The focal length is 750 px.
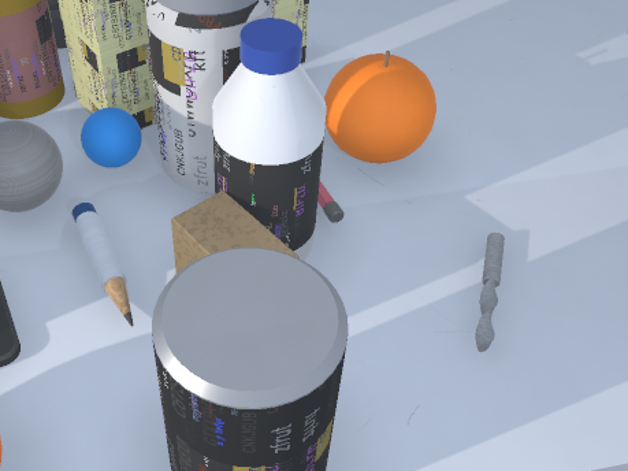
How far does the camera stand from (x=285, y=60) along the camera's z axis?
13.87 inches

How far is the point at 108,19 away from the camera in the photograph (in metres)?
0.447

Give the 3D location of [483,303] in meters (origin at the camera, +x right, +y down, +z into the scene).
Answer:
(0.092, 0.037, 0.430)

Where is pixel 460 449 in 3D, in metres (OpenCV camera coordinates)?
(0.069, 0.102, 0.374)

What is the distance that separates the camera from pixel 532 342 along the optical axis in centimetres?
42.0

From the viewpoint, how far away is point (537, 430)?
1.262ft

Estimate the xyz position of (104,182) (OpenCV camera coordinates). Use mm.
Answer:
(-137, -34, 483)

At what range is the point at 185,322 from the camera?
10.91 inches

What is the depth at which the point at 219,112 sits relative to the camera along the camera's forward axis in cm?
37.6

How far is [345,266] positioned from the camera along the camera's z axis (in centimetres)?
44.8

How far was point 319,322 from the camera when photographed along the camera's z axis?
282 mm

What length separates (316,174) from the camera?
406 millimetres
